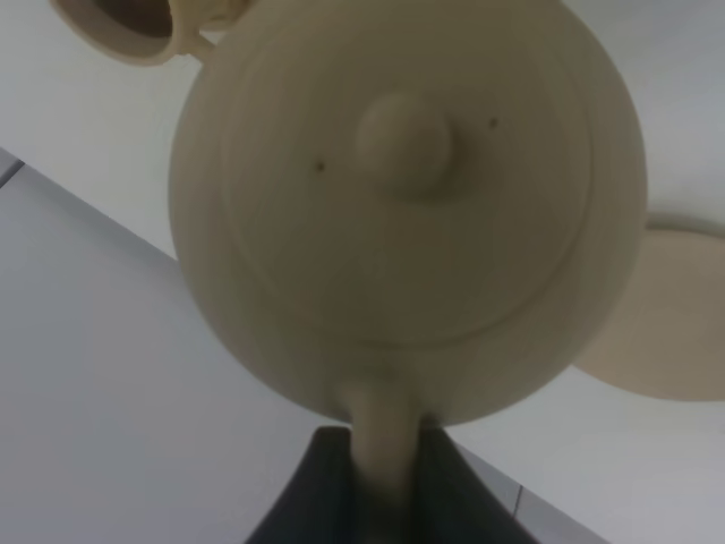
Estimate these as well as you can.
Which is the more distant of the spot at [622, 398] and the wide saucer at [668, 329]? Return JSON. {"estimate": "spot at [622, 398]"}
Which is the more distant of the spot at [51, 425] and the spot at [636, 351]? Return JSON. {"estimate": "spot at [51, 425]"}
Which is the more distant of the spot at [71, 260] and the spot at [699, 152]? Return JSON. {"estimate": "spot at [71, 260]"}
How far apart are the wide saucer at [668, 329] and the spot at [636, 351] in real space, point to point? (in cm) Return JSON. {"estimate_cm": 1.9}
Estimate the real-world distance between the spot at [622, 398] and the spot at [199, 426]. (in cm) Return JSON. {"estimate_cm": 23.0}
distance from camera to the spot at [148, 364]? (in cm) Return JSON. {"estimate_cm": 39.3}
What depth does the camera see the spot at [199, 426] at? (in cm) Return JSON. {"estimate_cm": 39.9}
